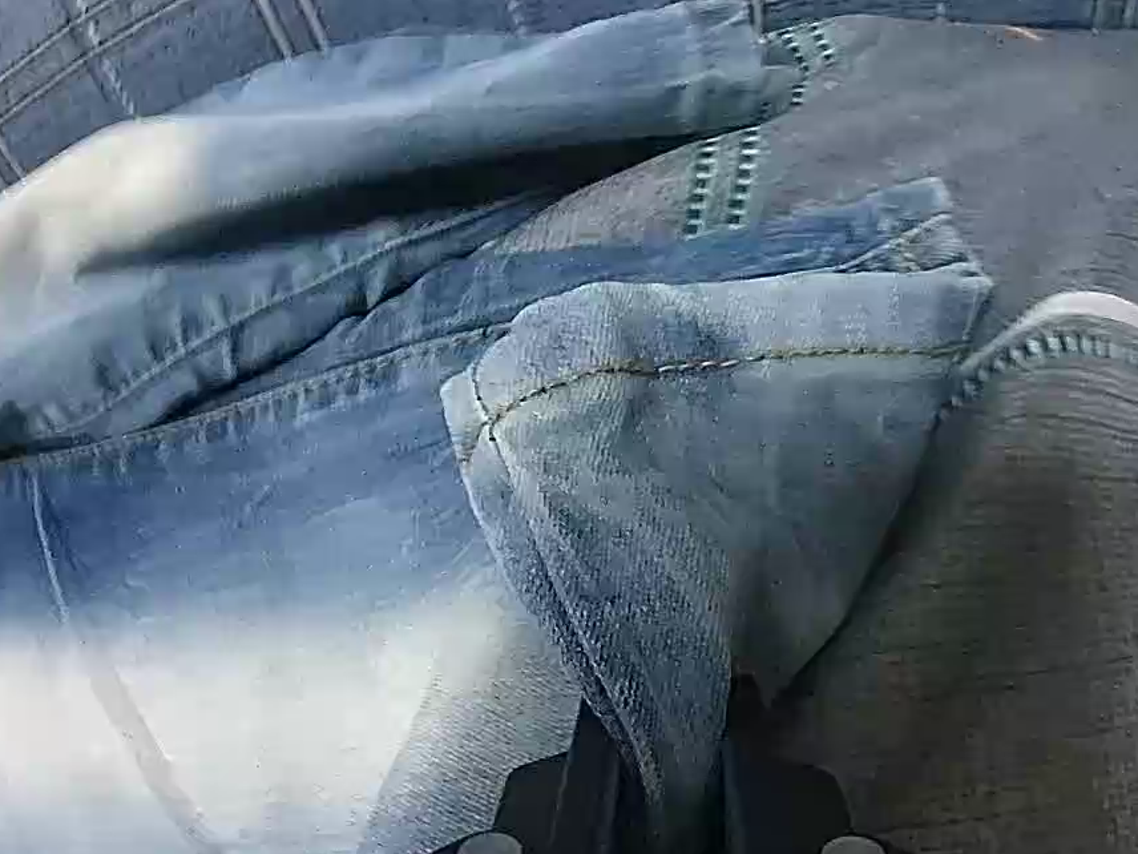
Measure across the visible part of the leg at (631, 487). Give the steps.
Physical size ≈ 7.0 cm
Endpoints: (453, 377), (841, 617)
Size in pixels = √((841 − 453)² + (617 − 377)²) = 456 px
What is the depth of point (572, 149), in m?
0.199
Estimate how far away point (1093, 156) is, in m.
0.198
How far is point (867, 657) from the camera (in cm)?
12.9
